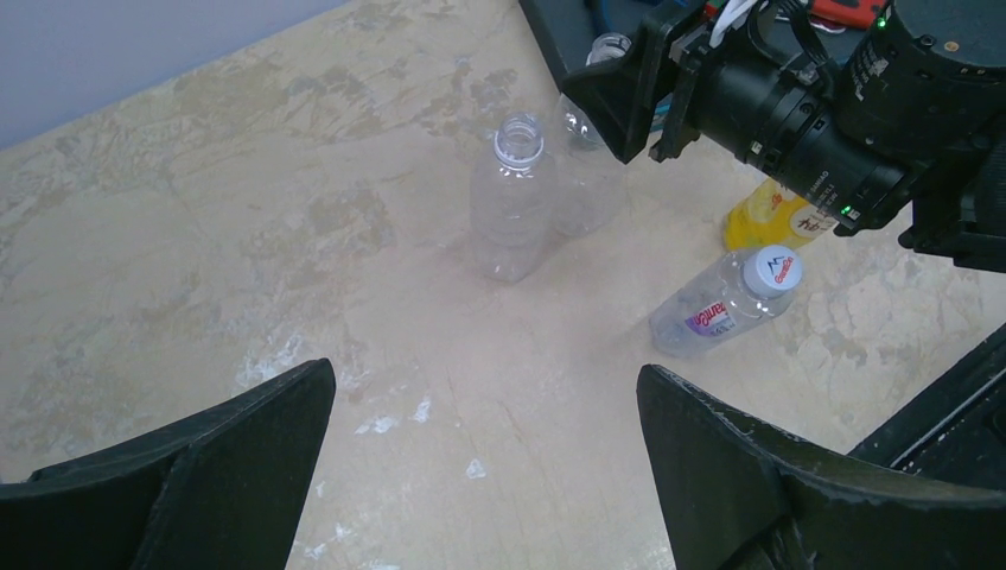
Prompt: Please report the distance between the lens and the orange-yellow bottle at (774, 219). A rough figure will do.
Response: 45 centimetres

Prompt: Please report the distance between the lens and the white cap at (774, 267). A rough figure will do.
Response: 33 centimetres

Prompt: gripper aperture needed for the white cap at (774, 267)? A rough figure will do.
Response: 4 centimetres

